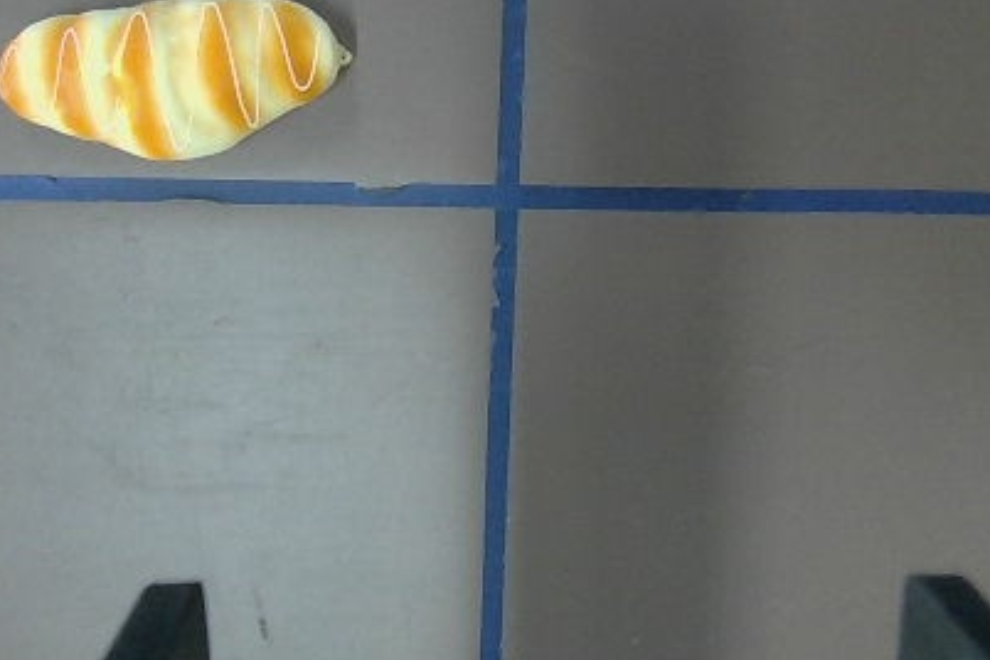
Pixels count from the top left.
(1) What distance is the yellow-orange striped bread roll from the camera at?
Solution: roughly 43.5 cm
(2) What gripper opening do I need for the yellow-orange striped bread roll?
Solution: roughly 5.9 cm
(3) What is the maximum extent of the yellow-orange striped bread roll?
Solution: roughly 13.5 cm
